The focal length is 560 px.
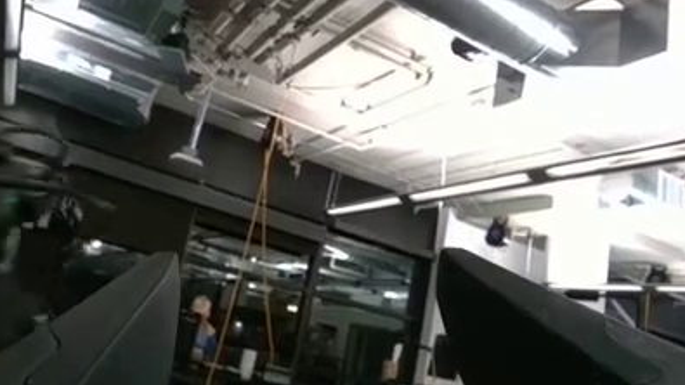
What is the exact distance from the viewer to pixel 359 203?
5.214m

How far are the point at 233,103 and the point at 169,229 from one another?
1.193m

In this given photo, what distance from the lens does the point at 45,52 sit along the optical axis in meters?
3.610

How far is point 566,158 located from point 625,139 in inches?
17.44

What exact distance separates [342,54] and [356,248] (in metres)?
2.150

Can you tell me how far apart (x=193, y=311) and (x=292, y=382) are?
1061 mm

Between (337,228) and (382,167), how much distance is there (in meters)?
0.704

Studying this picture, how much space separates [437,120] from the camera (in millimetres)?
4134

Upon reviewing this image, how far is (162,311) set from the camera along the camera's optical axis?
89mm

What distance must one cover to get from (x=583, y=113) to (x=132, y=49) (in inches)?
107.87

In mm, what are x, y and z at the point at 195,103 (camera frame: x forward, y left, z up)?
(4685, 1266, 764)

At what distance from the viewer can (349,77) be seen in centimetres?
395.0

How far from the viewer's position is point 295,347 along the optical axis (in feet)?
15.992

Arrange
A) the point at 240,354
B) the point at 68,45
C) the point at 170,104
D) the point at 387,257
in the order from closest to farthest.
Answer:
the point at 68,45 → the point at 240,354 → the point at 170,104 → the point at 387,257

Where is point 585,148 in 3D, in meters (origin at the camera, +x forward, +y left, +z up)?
(3.651, -1.465, 0.273)

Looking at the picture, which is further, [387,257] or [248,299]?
[387,257]

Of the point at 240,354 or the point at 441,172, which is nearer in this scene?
the point at 240,354

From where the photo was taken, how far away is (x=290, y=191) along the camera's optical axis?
513.9 centimetres

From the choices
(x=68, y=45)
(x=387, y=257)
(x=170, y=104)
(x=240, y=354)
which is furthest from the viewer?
(x=387, y=257)

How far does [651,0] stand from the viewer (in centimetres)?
258.9

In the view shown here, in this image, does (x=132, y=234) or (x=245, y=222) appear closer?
(x=132, y=234)

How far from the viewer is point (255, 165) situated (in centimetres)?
504.8

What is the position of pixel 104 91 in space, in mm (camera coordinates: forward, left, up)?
(4063, 1805, 771)
